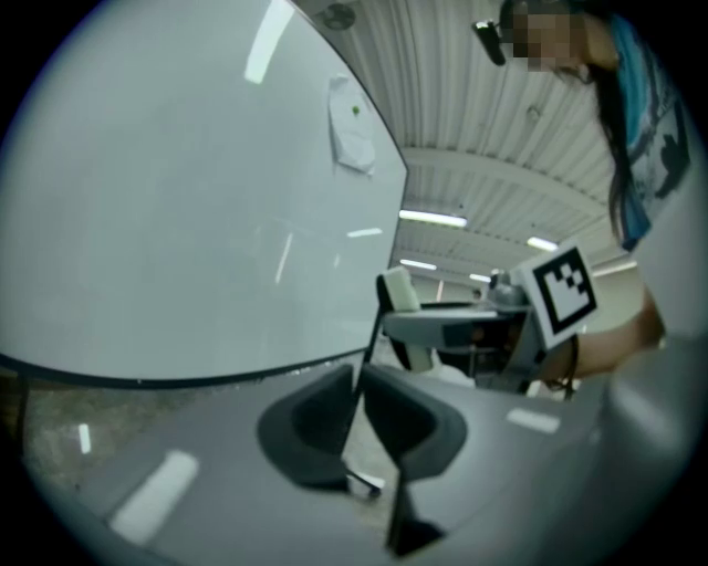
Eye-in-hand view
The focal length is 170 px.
I wonder if the spot at pixel (404, 249) is further away from the camera than the eraser. If it isn't there, say "can't see it".
Yep
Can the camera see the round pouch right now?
Nope
